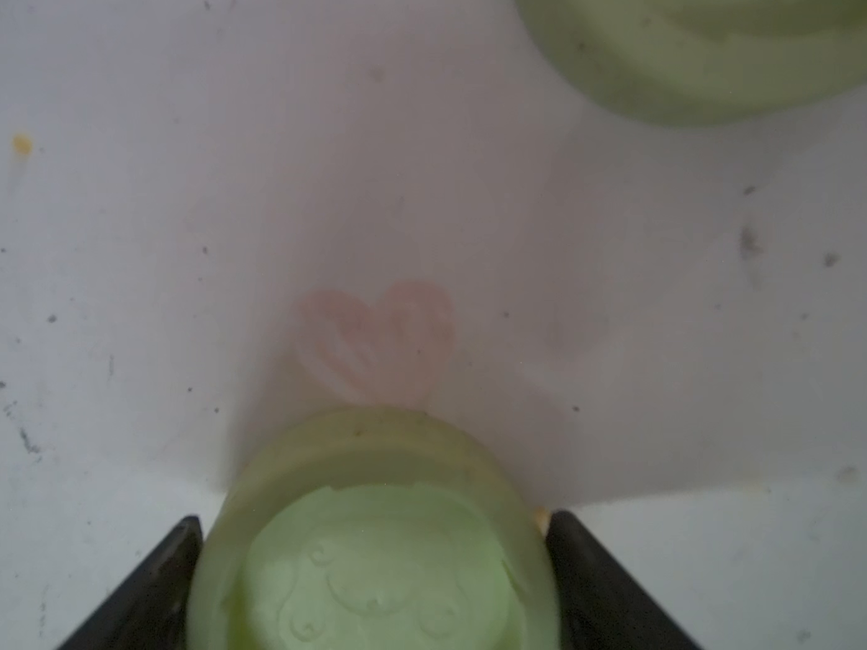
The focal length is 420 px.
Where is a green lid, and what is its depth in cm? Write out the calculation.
Pixel: (412, 573)
Edges: (212, 528), (537, 528)
Apparent size = 537 − 212 = 325 px
Real size ≈ 6.1 cm
Depth = focal length × real size ÷ apparent size = 420 × 6.1 ÷ 325 = 7.9 cm
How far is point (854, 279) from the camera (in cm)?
8.7
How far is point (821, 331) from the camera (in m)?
0.09
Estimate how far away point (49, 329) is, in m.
0.10
